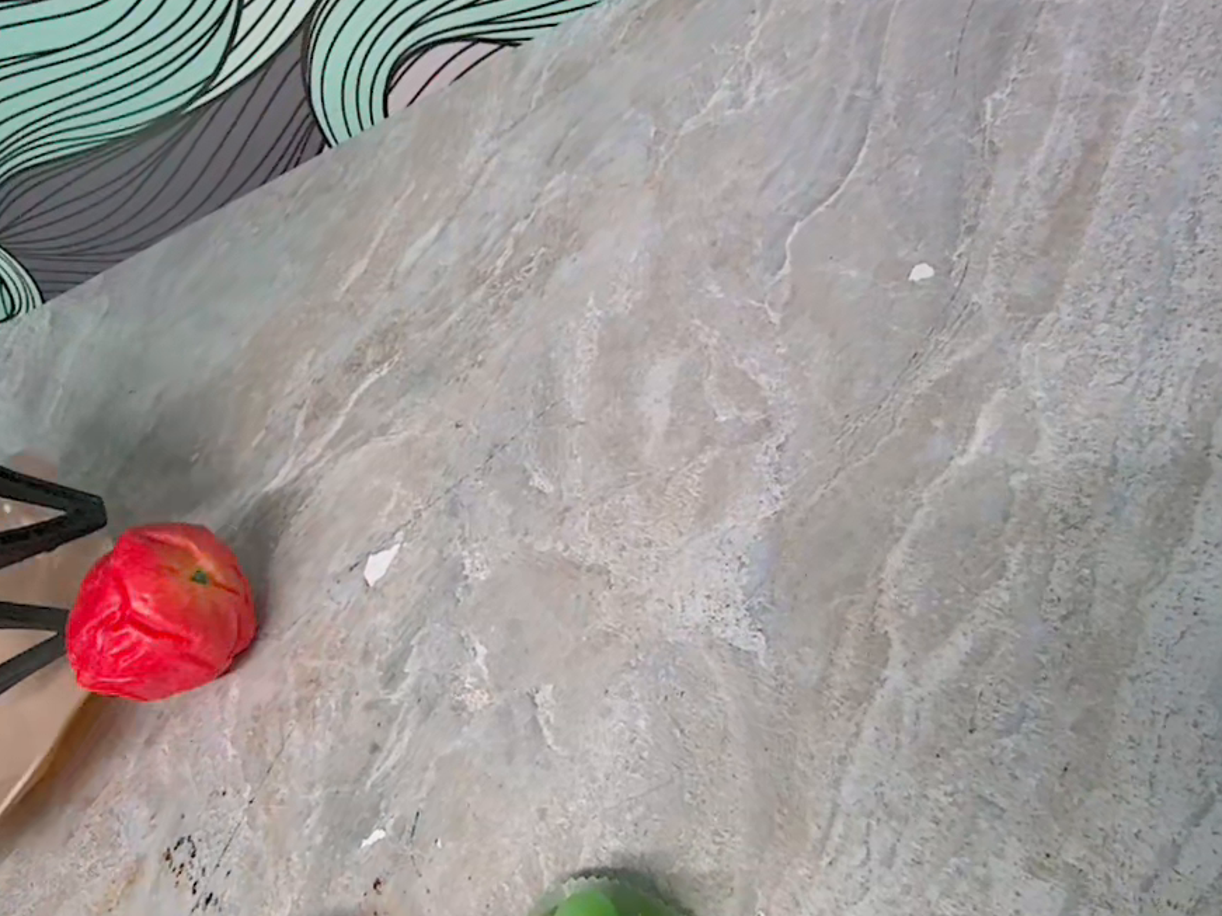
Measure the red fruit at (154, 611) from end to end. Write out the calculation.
Physical size ≈ 6.7 cm
Endpoints: (128, 530), (181, 690)
Apparent size = sqrt((181 - 128)^2 + (690 - 530)^2) = 169 px
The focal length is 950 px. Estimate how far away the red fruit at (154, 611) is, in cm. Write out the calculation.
Depth = focal length * physical size / apparent size = 950 * 6.7 / 169 = 37.7 cm
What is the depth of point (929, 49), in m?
0.38
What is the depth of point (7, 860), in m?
0.46
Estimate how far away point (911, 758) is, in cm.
26.0
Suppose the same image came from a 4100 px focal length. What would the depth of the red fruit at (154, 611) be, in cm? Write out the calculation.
Depth = focal length * physical size / apparent size = 4100 * 6.7 / 169 = 162.5 cm
